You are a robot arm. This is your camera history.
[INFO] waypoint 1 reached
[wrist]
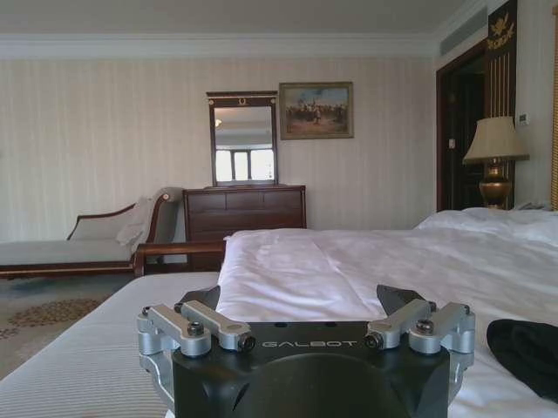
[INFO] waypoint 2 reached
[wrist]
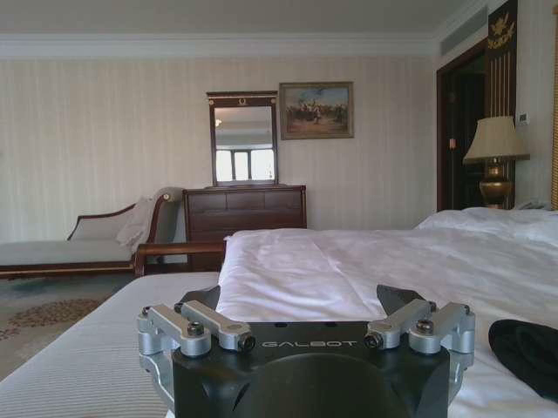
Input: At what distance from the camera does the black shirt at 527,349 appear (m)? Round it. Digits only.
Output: 0.4
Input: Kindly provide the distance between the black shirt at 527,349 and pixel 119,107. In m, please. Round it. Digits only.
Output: 4.0
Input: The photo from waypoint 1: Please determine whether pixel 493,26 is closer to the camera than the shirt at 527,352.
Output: No.
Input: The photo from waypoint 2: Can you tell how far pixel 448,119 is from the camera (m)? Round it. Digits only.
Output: 3.7
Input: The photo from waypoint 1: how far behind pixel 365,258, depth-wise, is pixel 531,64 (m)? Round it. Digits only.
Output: 1.4
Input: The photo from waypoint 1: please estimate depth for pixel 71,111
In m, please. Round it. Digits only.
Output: 3.6
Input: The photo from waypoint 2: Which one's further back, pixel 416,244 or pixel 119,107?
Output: pixel 119,107
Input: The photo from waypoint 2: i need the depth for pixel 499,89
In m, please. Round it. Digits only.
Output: 2.8
